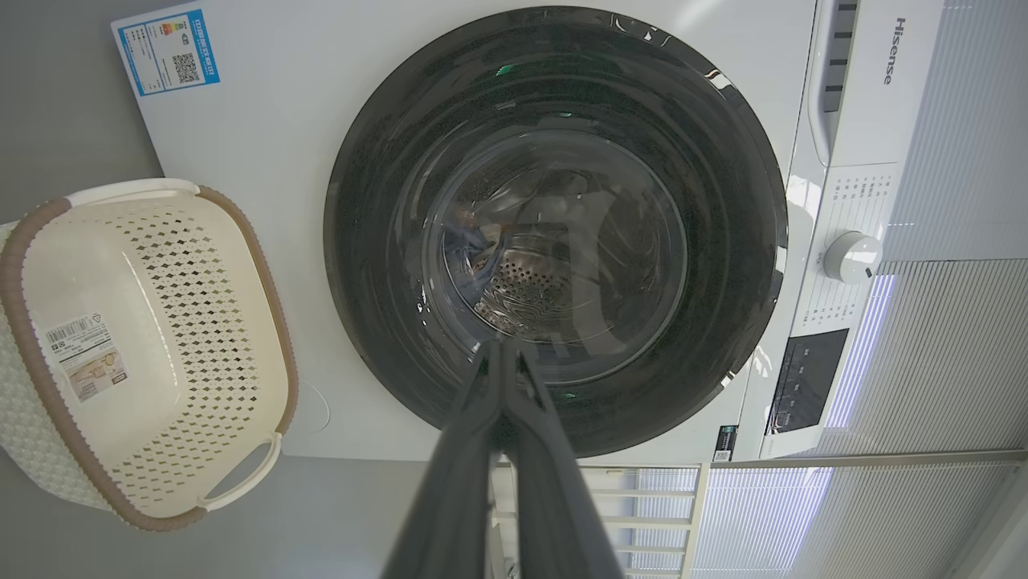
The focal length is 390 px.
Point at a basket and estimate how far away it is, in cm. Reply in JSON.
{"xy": [148, 367], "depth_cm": 42.2}
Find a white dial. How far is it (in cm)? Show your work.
Location: (854, 252)
Edge pixels: (828, 248), (876, 266)
Size in the image = √((876 - 828)² + (266 - 248)²) = 51 px
Actual size ≈ 5.0 cm
Depth = focal length × actual size / size in the image = 390 × 5.0 / 51 = 38.2 cm
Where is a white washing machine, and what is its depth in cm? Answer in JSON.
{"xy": [437, 137], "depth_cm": 36.9}
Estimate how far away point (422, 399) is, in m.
0.460
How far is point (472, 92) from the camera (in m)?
0.347
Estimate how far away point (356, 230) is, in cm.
39.3
